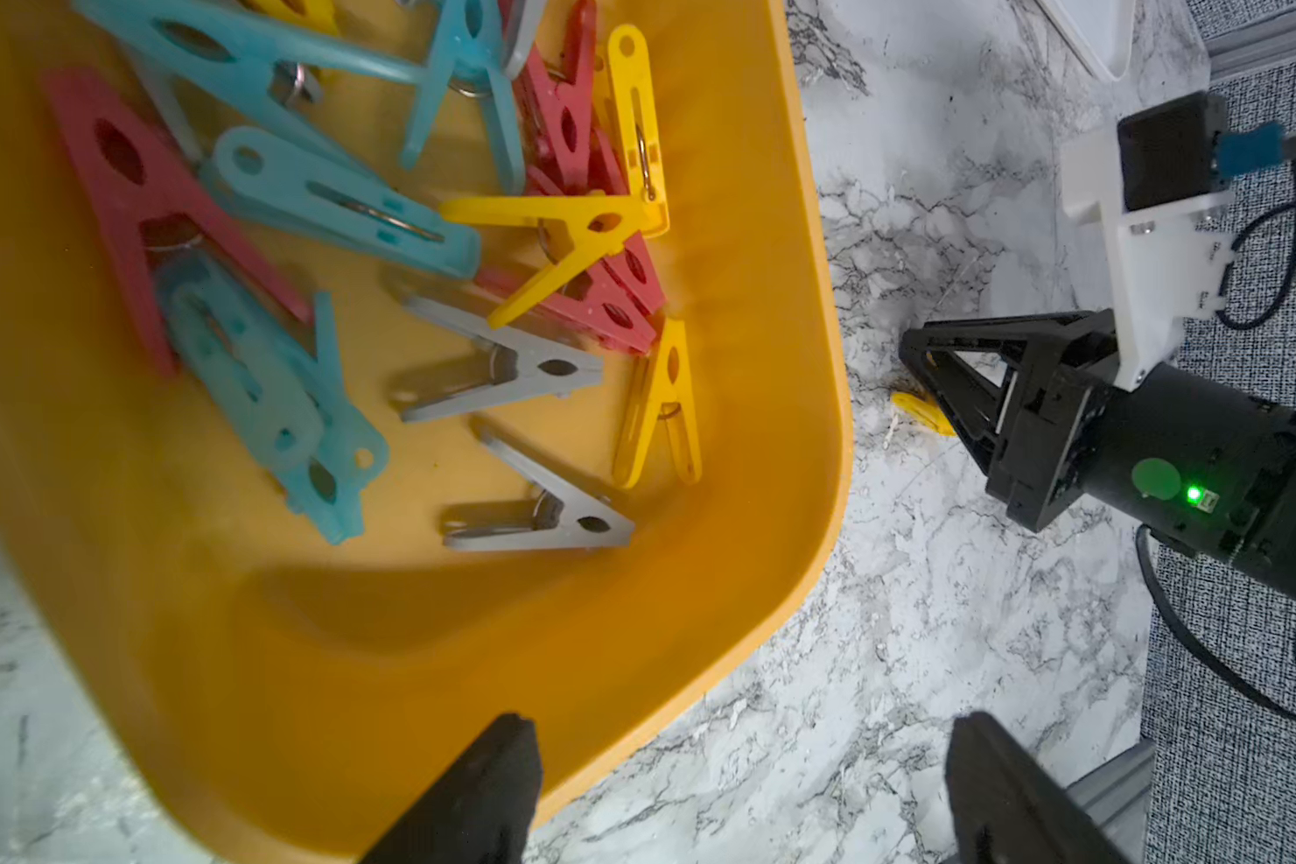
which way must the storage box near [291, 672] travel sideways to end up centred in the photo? right
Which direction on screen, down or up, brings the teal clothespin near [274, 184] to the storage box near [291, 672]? down
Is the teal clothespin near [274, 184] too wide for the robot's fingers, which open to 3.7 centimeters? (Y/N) N
